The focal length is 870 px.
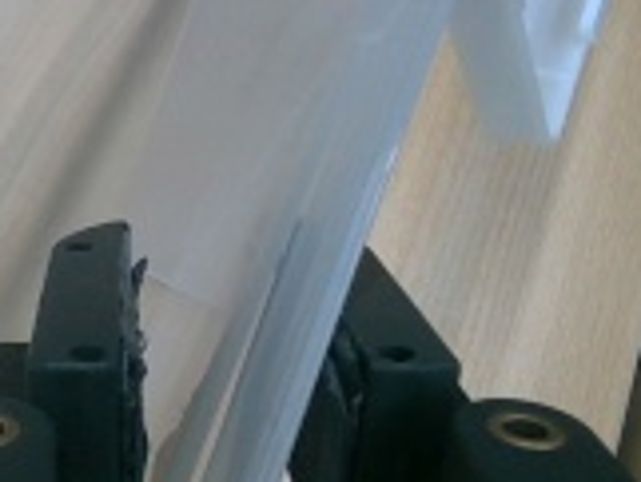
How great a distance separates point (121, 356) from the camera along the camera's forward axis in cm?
8.1

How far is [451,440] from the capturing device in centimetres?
8.0

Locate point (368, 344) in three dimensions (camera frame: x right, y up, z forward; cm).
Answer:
(0.4, -1.0, 8.7)

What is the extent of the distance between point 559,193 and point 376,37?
0.14m

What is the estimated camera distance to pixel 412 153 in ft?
0.69

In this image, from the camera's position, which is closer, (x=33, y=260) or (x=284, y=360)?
(x=284, y=360)

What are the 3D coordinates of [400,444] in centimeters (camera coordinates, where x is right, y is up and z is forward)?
(0.7, -2.0, 8.5)

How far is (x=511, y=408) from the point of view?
8.4 centimetres

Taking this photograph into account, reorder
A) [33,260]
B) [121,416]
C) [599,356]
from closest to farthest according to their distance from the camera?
[121,416], [33,260], [599,356]

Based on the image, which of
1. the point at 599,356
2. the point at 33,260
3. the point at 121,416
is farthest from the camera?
the point at 599,356

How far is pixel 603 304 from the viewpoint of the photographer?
0.697 feet

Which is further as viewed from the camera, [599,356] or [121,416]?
[599,356]

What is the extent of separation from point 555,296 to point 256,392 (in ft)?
0.45

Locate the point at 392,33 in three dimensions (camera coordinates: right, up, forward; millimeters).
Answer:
(6, 19, 86)

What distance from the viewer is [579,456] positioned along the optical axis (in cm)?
7.7

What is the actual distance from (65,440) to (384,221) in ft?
0.42

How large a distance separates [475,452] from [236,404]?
0.074 ft

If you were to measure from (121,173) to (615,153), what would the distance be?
121 mm

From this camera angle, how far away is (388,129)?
0.282 feet

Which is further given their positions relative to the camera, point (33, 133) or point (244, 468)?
point (33, 133)

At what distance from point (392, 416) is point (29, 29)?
0.14 meters

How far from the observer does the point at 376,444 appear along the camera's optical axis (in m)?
0.08

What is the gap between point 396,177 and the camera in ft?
0.67
